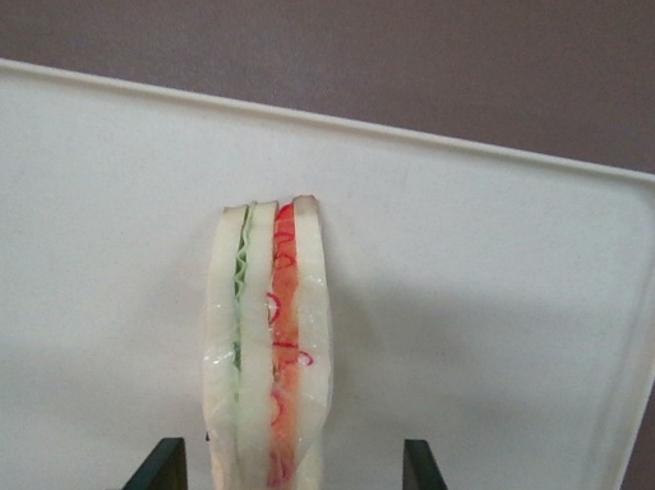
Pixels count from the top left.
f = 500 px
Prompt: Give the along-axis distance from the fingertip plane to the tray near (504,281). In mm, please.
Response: 95 millimeters

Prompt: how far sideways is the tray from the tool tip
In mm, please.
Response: right by 99 millimeters

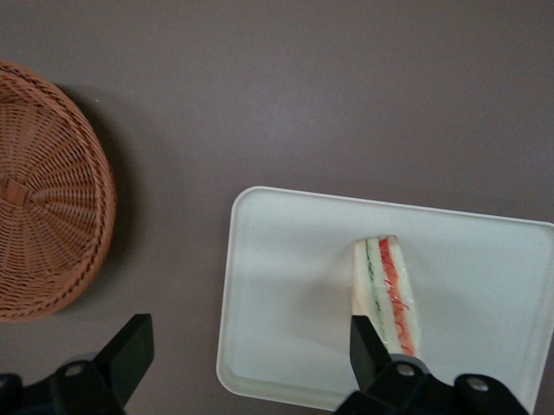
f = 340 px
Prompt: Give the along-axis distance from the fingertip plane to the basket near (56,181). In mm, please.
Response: 250 millimeters

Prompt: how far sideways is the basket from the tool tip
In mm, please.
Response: left by 254 millimeters

